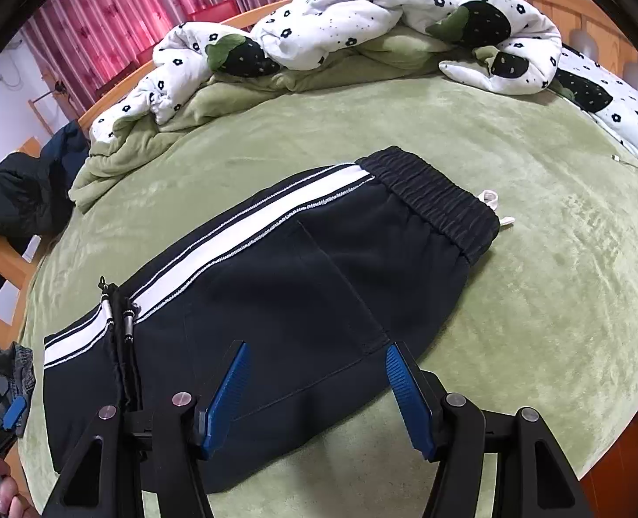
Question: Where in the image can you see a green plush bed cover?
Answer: (533,286)

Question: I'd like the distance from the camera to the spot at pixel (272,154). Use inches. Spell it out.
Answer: sixteen inches

